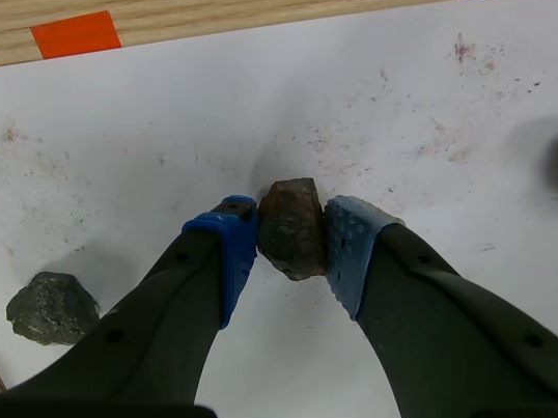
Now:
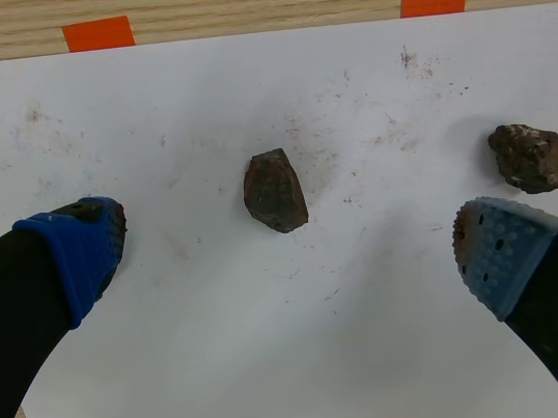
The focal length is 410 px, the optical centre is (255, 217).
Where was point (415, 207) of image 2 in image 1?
[463, 226]
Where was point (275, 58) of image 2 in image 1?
[295, 56]
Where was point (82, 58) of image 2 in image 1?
[58, 65]
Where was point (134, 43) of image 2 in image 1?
[120, 44]
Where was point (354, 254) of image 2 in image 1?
hidden
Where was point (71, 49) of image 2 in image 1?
[44, 54]
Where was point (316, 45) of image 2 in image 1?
[347, 37]
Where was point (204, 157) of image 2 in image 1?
[212, 175]
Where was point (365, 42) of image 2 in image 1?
[409, 31]
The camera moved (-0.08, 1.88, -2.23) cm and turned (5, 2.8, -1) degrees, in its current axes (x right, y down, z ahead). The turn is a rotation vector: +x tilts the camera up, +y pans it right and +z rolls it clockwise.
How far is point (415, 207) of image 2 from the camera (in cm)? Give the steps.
In image 1: (463, 226)
Lens distortion: small
Corrected for the turn = (463, 226) rotated by (-5, -2.8, 1) degrees = (439, 265)
Shift in y = 265 - 207 = 58 px
Pixels from centre = 265 - 217 = 48 px
Depth = (focal length * move down - pixels from centre * move ahead) / shift = (410 * 1.88 - 48 * (-2.23)) / 58 = (770.8 - (-107.04)) / 58 = 877.84 / 58 = 15.1 cm
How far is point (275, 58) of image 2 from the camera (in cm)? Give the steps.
In image 1: (295, 56)
Lens distortion: small
Corrected for the turn = (295, 56) rotated by (-5, -2.8, 1) degrees = (276, 97)
Shift in y = 97 - 58 = 39 px
Pixels from centre = 97 - 217 = -120 px
Depth = (focal length * move down - pixels from centre * move ahead) / shift = (410 * 1.88 - (-120) * (-2.23)) / 39 = (770.8 - 267.6) / 39 = 503.2 / 39 = 12.9 cm
